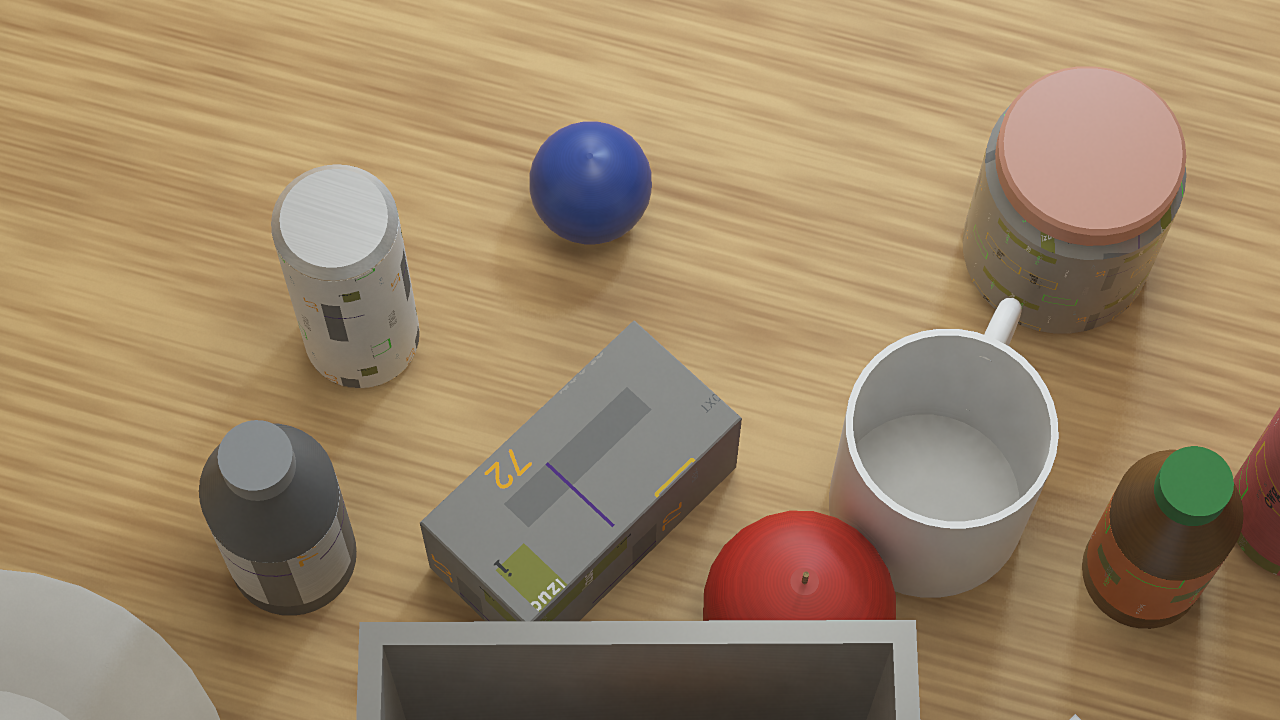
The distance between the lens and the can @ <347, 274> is 111.9 cm.
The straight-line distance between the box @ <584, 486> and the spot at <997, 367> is 18.4 cm.
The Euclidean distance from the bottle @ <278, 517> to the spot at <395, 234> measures 12.7 cm.
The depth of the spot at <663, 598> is 120.5 cm.
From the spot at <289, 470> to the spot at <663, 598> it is 20.1 cm.
